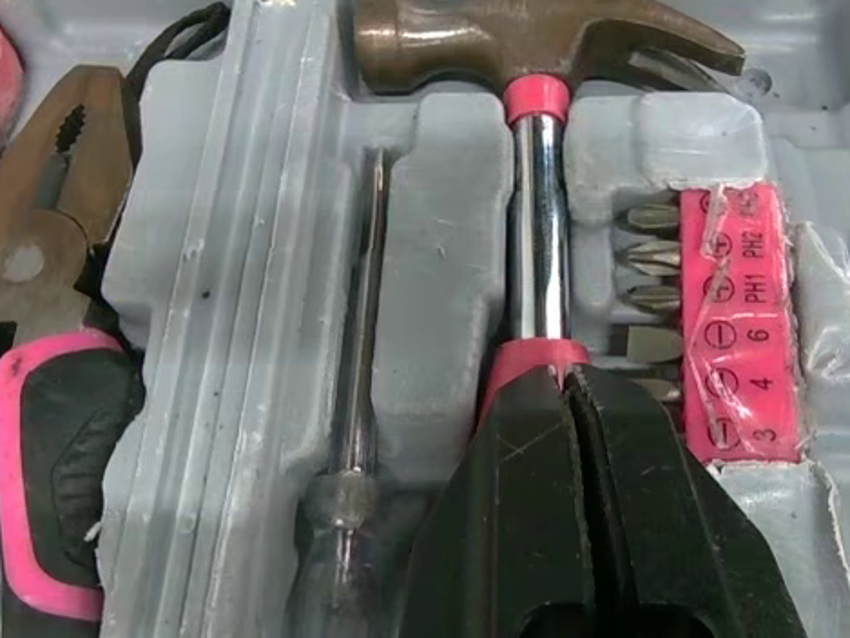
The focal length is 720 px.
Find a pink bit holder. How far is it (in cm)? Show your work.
Pixel: (738, 336)
Endpoints: (682, 327), (792, 320)
Size in pixels = sqrt((792 - 682)^2 + (327 - 320)^2) = 110 px
Actual size: about 1.6 cm
Distance = focal length * actual size / size in pixels = 720 * 1.6 / 110 = 10.5 cm
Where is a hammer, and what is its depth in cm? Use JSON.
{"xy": [539, 35], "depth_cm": 12.8}
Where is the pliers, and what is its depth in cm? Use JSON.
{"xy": [24, 209], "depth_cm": 11.9}
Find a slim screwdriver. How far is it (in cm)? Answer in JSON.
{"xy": [365, 354], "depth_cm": 11.0}
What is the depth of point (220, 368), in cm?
10.5
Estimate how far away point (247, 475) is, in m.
0.098
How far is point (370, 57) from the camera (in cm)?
13.2
